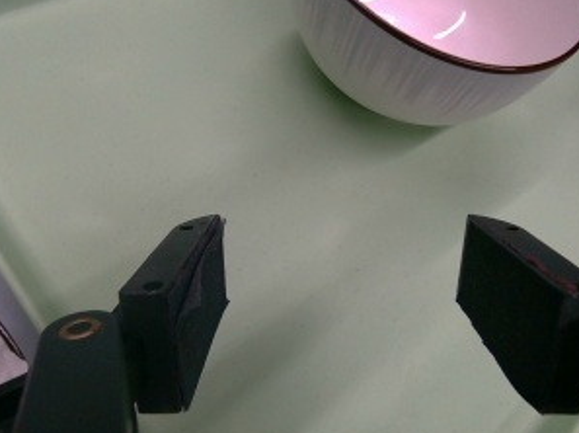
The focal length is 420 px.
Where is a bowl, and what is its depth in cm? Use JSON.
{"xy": [435, 55], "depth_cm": 12.5}
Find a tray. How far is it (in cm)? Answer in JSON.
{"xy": [117, 114], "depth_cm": 16.5}
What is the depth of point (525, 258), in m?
0.080
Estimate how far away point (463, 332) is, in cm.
16.3
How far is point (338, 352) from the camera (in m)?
0.150
